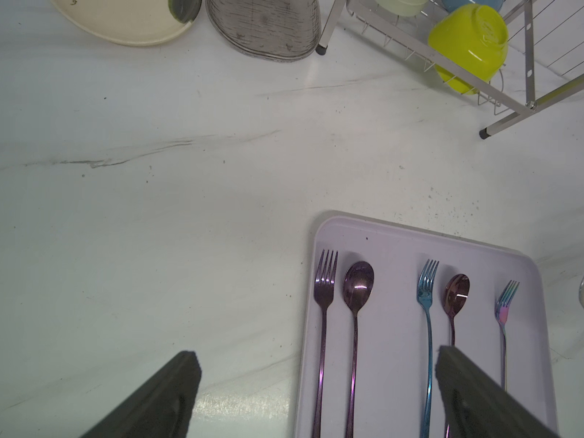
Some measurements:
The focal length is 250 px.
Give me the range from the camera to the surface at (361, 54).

Roughly 366 millimeters

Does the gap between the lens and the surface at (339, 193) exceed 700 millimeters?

No

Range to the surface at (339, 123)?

Roughly 333 millimeters

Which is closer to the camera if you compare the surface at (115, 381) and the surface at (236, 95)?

The surface at (115, 381)

